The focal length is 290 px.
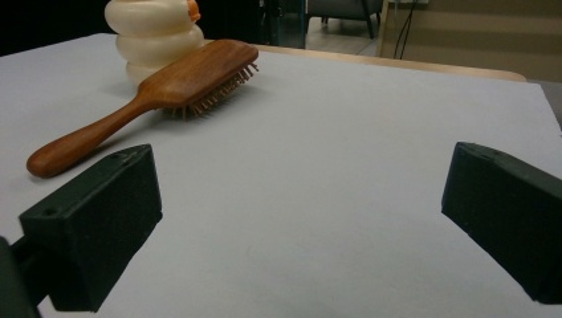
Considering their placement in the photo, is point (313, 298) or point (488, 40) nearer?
point (313, 298)

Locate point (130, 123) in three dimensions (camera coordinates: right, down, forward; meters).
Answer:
(-0.154, -0.036, 0.296)

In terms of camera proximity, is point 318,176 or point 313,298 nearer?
point 313,298

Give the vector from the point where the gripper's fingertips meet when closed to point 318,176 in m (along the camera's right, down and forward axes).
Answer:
(0.020, 0.007, 0.104)

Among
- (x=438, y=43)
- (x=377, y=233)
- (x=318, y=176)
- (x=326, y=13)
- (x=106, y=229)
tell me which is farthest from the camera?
(x=326, y=13)

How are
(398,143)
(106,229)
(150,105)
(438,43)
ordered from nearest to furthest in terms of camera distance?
(106,229) → (398,143) → (150,105) → (438,43)

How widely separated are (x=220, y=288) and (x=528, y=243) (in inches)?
5.09

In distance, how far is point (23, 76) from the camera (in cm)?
43.0

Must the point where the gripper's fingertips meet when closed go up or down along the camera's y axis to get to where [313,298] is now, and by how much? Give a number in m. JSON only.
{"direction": "down", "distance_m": 0.062}

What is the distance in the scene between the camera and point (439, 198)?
0.19 m

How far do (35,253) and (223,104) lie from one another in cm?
28.4

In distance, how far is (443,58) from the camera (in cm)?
135.0

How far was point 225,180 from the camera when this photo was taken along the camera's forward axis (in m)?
0.22

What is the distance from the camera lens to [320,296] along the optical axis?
0.466 ft

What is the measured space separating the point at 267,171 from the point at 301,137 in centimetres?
5.7

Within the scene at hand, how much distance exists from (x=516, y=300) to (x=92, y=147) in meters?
0.30

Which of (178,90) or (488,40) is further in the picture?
(488,40)

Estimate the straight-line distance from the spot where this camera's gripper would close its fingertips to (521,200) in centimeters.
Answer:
6.6

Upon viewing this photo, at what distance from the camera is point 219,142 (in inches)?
10.33

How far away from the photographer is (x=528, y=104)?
0.29 metres

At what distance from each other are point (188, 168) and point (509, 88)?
352 mm

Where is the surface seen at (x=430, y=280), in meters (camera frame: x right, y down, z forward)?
(0.076, 0.062, 0.145)

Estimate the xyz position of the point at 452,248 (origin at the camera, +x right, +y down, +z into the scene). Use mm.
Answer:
(96, 50, 159)

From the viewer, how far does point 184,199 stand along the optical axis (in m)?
0.20

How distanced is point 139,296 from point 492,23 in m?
1.56

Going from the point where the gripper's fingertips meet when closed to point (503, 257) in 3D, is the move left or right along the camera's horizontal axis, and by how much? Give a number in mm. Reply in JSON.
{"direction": "right", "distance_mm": 49}

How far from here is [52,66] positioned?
46.1 centimetres
